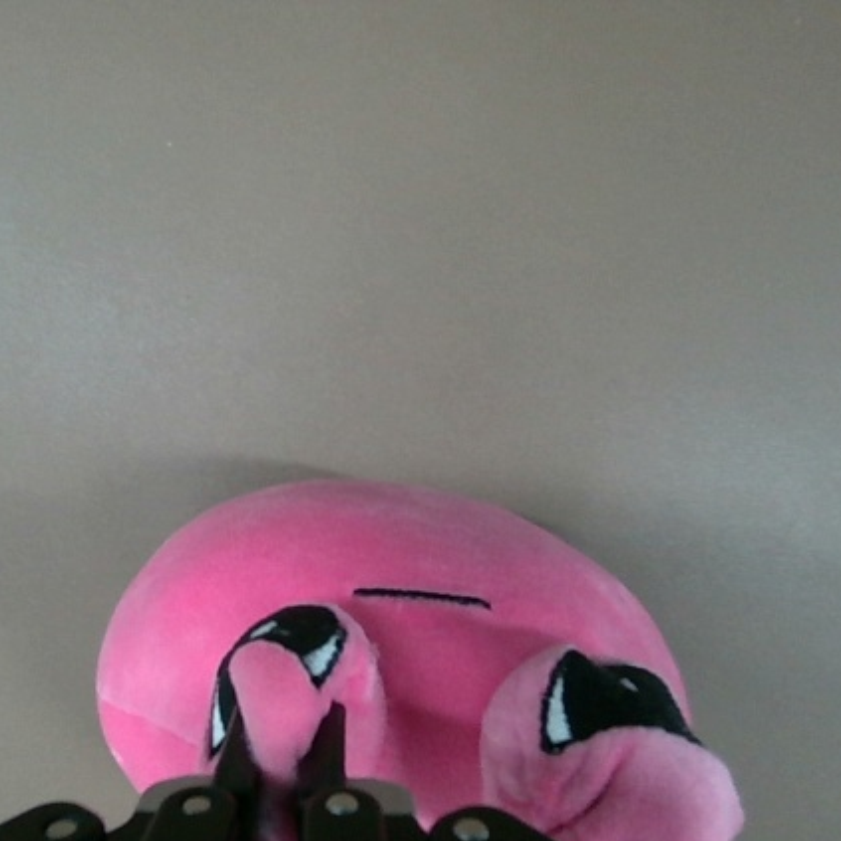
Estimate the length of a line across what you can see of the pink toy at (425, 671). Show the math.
Actual size ≈ 14.7 cm
Edges: (121, 601), (690, 733)
Apparent size = √((690 − 121)² + (733 − 601)²) = 584 px
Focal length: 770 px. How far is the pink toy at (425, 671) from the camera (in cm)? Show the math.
Depth = focal length × actual size / apparent size = 770 × 14.7 / 584 = 19.4 cm
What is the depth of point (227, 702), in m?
0.149
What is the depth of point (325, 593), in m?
0.192
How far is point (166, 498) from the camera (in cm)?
31.7
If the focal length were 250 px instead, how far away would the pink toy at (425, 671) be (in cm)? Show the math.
Depth = focal length × actual size / apparent size = 250 × 14.7 / 584 = 6.3 cm
